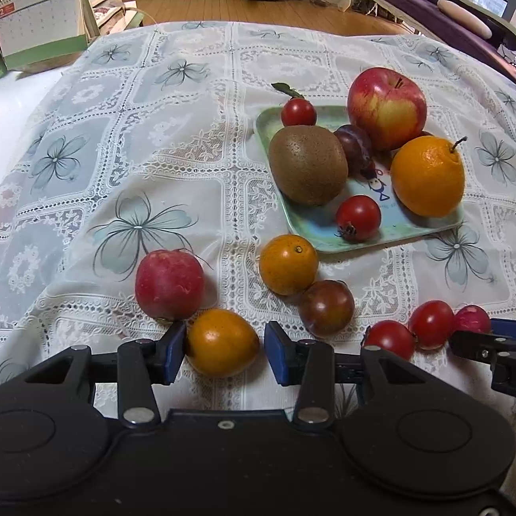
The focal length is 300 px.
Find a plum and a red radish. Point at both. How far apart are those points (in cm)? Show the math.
Plum: at (354, 143), depth ≈ 21.6 cm
Red radish: at (169, 284), depth ≈ 15.6 cm
Difference in the image plane ≈ 17.3 cm
Depth difference = 21.6 - 15.6 = 6.0 cm
Distance = sqrt(difference in the image plane^2 + depth difference^2) = sqrt(17.3^2 + 6.0^2) = 18.3 cm
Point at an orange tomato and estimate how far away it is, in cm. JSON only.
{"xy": [220, 342], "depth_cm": 14.3}
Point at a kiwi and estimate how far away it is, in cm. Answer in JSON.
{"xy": [308, 164], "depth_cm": 18.9}
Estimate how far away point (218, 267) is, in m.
0.191
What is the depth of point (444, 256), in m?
0.204
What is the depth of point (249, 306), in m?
0.182
